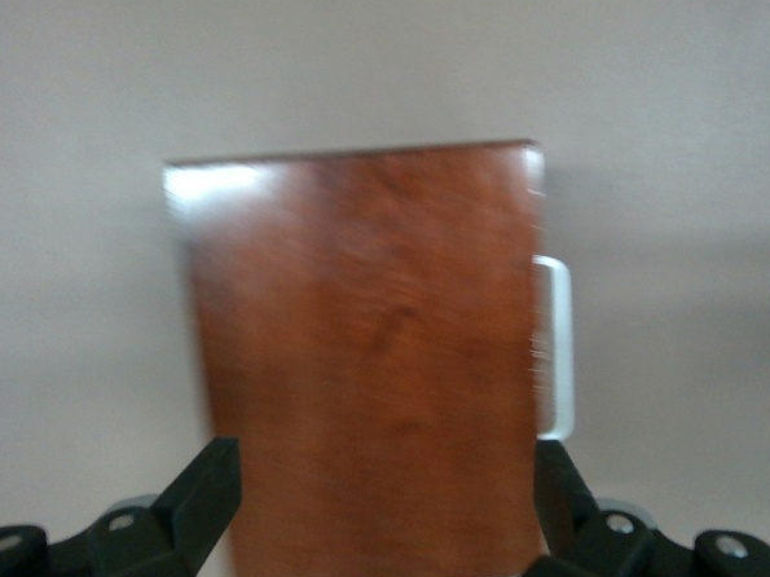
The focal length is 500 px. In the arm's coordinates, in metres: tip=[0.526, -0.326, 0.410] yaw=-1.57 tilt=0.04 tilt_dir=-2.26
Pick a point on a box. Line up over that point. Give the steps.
Box: at (369, 351)
Going straight down, the gripper lands at: (394, 329)
Offset right in the picture ≈ -0.019 m
Offset up in the picture ≈ -0.016 m
Picture right, in the arm's axes = (cos(yaw), sin(yaw)) = (cos(-1.57), sin(-1.57)) = (0.001, -1.000)
Picture up, in the arm's axes = (-sin(yaw), cos(yaw)) = (1.000, 0.001)
Move = offset right × picture right + offset up × picture up = -0.019 × (0.001, -1.000) + (-0.016) × (1.000, 0.001) = (-0.016, 0.019) m
Target = tip + move = (0.526, -0.326) + (-0.016, 0.019) = (0.510, -0.307) m
Distance to move = √((-0.016)² + 0.019²) = 0.025 m
Already lined up (within 0.02 m)? 0.025 ≥ 0.02, so no
